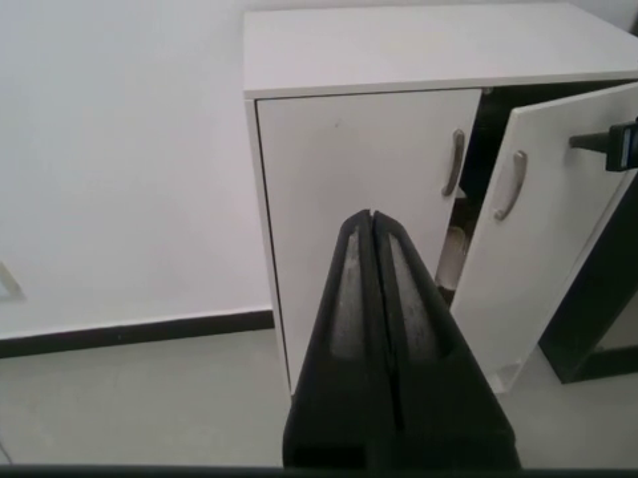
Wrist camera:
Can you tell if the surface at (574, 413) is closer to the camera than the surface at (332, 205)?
no
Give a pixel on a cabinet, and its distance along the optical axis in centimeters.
(431, 45), 50.7 cm
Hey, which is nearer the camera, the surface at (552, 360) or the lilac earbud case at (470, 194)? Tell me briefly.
I don't see any lilac earbud case in this image.
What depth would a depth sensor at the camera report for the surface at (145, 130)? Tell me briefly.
Along the camera's viewing axis, the surface at (145, 130) is 74.4 cm out.
